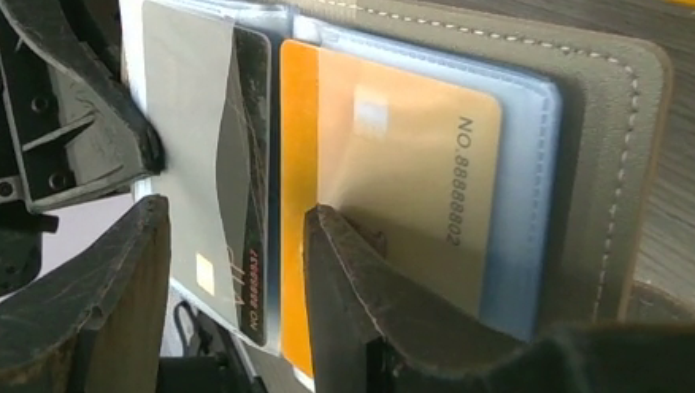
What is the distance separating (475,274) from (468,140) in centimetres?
2.4

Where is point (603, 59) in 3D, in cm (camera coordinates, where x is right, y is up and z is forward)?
(3.6, 2.0, 10.2)

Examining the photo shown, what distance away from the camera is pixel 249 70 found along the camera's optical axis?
155mm

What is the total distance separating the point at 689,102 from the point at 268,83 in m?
0.170

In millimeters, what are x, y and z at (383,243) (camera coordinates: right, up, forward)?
(6, -9, 139)

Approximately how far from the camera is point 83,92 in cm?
21.6

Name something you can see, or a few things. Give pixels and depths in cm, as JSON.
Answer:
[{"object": "orange card", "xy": [392, 168], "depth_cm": 13.3}, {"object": "silvery grey card", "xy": [184, 73], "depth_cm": 17.4}, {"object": "black card", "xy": [254, 168], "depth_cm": 16.4}]

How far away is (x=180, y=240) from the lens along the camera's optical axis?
20.0cm

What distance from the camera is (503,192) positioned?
117mm

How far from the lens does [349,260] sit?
0.343 ft

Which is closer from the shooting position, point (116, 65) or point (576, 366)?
point (576, 366)

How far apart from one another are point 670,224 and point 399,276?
0.621 ft

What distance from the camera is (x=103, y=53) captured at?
0.229 meters

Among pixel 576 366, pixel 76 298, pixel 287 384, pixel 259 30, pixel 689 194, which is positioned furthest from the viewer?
pixel 287 384

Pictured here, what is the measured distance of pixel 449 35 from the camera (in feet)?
0.394

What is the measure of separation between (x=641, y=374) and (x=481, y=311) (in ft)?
0.302

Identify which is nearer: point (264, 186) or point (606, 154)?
point (606, 154)

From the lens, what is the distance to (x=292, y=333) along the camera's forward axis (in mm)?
171
